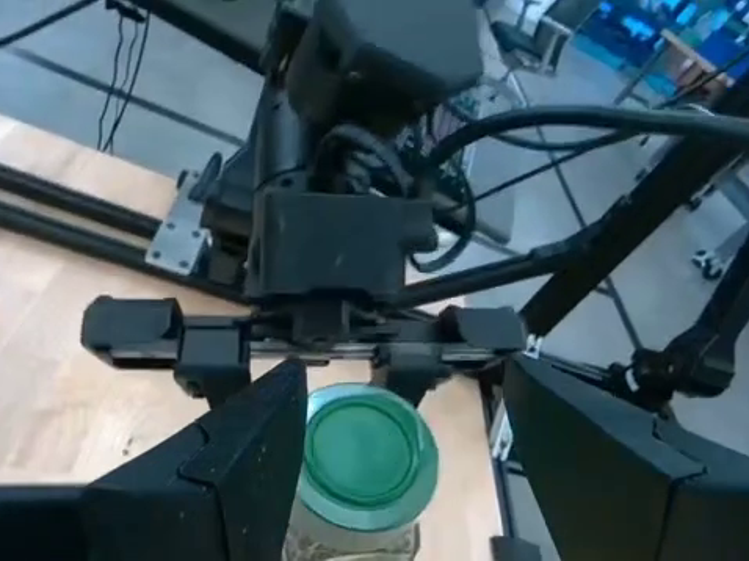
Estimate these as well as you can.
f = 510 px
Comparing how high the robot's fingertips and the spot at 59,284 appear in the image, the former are lower.
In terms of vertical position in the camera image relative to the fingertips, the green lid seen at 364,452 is further down.
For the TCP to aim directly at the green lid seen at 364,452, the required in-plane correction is 0.8 cm left and 3.3 cm down.
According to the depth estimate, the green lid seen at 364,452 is 13.5 cm from the camera.
